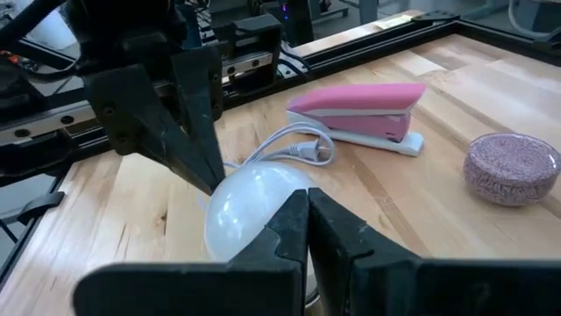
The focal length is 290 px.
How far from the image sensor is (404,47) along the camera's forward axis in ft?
1.60

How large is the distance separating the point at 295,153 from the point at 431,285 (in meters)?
0.30

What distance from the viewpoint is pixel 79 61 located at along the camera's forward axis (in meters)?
0.15

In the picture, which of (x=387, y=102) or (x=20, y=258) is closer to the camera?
(x=387, y=102)

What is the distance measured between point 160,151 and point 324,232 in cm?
10.7

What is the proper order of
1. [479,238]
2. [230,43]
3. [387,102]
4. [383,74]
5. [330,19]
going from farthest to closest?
[330,19] → [383,74] → [387,102] → [479,238] → [230,43]

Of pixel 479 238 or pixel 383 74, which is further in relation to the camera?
pixel 383 74

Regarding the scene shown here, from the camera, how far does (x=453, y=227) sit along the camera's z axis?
0.735 ft

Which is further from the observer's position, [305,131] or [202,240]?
[305,131]

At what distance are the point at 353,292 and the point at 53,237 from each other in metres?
0.40

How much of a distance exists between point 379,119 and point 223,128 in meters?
0.23

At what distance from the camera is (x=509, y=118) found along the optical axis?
30.9 centimetres

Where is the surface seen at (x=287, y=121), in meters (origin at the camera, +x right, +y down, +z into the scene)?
(0.010, -0.051, 0.406)

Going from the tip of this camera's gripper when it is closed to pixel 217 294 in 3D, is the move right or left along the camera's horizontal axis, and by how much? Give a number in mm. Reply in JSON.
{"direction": "left", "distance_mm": 18}

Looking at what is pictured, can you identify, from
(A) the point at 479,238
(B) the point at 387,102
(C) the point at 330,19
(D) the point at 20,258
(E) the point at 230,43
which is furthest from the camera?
(C) the point at 330,19

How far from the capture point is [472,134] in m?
0.30

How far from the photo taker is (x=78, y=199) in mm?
377

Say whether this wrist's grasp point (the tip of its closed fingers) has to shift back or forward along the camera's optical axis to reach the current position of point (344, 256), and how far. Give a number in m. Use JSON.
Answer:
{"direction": "back", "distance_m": 0.045}

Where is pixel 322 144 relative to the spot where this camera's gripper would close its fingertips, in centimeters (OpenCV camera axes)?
(3.9, -3.4, 22.7)

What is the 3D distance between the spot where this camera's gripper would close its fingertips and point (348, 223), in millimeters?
34

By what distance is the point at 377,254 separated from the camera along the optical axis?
2.40 inches

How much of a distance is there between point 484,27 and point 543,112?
21.7 cm

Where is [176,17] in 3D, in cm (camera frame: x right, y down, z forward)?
(-6.3, -8.6, 17.4)

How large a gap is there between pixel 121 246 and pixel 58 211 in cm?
14.3

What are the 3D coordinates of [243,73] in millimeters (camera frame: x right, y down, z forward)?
(-27, -63, 213)

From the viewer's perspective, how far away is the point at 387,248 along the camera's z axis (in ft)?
0.21

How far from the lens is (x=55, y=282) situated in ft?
0.92
